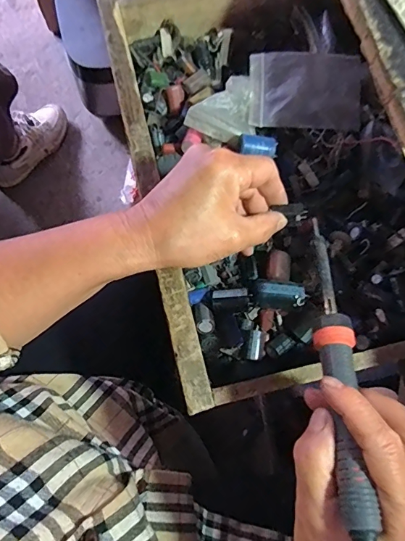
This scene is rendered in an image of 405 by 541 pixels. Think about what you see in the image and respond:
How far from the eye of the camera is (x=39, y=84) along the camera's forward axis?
1246 mm

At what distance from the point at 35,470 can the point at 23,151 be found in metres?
0.991

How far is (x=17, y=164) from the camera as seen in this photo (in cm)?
109.9

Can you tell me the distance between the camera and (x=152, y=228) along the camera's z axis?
28.5 centimetres

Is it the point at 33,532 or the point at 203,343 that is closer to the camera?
the point at 33,532

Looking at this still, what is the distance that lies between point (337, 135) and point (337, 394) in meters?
0.256

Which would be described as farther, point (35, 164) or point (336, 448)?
point (35, 164)

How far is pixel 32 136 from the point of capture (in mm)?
1104

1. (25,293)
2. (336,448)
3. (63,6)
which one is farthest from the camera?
(63,6)

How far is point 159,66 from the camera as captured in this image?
44.5cm

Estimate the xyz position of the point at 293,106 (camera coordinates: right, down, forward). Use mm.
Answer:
(83, -150, 388)

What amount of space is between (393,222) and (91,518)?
0.353 metres

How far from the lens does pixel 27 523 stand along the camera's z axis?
0.772 ft

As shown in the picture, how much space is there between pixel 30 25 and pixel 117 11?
110.3 cm

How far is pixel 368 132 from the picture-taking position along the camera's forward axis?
0.392 metres

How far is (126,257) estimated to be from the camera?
287 millimetres

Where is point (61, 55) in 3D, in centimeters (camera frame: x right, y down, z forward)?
(-41.7, -63.7, 126.0)

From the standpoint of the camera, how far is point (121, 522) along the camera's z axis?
11.10 inches

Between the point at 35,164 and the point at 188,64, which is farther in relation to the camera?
the point at 35,164

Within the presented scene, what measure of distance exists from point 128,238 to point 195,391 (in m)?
0.119

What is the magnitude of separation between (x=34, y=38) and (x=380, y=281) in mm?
1318

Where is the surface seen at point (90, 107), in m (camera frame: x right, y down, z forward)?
(-0.287, -0.418, 1.091)

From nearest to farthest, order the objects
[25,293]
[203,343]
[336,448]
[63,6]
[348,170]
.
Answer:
[336,448] → [25,293] → [203,343] → [348,170] → [63,6]
